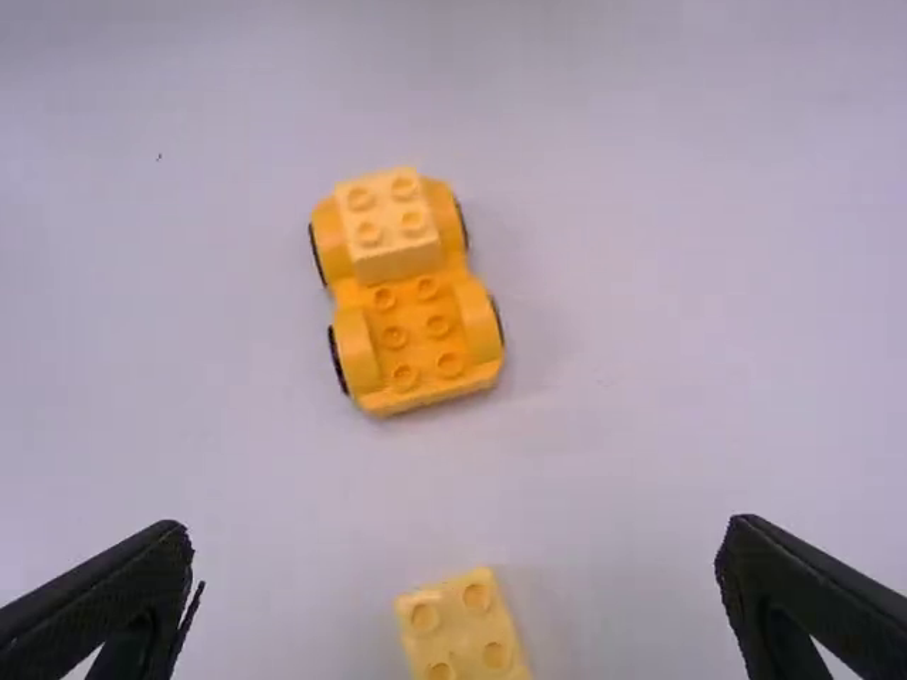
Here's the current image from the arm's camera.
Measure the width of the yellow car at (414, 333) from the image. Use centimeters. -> Looks like 5.1 cm.
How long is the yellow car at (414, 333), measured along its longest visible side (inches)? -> 3.5 in end to end.
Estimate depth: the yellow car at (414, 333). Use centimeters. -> 20.2 cm or so.
